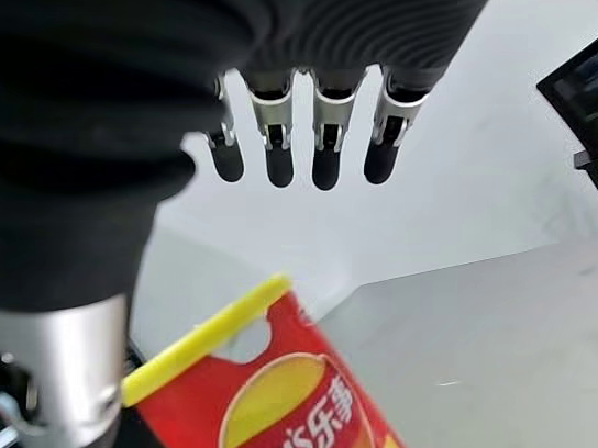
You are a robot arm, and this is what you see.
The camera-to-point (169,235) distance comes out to 721mm.
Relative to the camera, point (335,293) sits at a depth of 813mm.
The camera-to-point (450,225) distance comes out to 860mm.
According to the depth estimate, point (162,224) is 715mm from the camera.
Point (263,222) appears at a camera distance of 768mm.
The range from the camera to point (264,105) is 149mm.
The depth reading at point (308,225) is 792mm.
